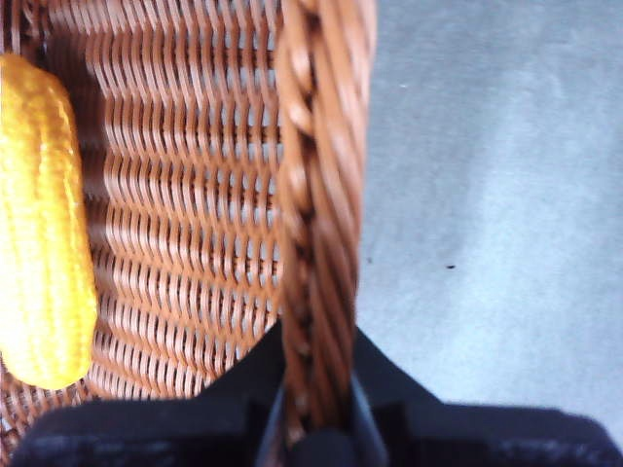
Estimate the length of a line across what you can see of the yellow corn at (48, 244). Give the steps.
Real size ~ 14.2 cm
Edges: (48, 74), (48, 389)
Size in the image = 389 - 74 = 315 px
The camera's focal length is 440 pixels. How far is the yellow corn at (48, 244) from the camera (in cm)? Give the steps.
Distance = focal length * real size / size in the image = 440 * 14.2 / 315 = 19.8 cm
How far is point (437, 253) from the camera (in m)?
0.291
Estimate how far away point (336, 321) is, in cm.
8.7
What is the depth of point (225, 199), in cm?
17.7
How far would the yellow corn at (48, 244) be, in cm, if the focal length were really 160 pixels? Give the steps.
Distance = focal length * real size / size in the image = 160 * 14.2 / 315 = 7.2 cm
